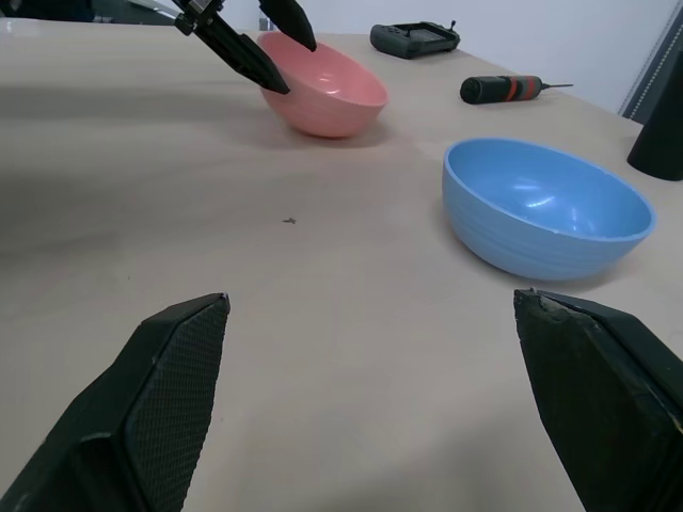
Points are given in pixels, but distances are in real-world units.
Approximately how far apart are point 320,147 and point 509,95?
35.2 cm

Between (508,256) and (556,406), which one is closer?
(556,406)

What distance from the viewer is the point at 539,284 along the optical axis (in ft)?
0.897

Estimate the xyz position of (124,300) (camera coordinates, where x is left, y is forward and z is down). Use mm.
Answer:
(112, 222, 24)

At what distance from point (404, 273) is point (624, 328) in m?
0.198

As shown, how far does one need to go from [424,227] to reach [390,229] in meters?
0.028

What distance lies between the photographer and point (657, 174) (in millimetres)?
467

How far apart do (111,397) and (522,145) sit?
325 millimetres

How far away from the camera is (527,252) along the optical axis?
0.239 m

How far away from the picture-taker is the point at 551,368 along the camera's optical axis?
0.084 meters

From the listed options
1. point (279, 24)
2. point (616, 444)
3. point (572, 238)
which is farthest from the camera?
point (279, 24)

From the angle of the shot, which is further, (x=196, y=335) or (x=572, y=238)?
(x=572, y=238)

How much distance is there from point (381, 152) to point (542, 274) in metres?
0.208

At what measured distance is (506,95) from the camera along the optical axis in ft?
1.937

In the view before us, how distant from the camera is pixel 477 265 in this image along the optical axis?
285mm

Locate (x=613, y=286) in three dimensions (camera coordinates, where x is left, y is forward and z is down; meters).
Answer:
(-0.187, 0.281, 0.021)

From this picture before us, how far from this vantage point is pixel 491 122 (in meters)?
0.542

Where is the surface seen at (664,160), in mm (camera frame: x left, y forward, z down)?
(-359, 457, -104)

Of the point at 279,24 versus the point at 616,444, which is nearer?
the point at 616,444

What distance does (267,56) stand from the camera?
341 millimetres

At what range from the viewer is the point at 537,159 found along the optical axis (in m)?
0.320

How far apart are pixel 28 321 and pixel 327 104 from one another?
267 mm

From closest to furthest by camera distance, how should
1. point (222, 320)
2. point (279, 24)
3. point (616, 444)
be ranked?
point (616, 444) → point (222, 320) → point (279, 24)
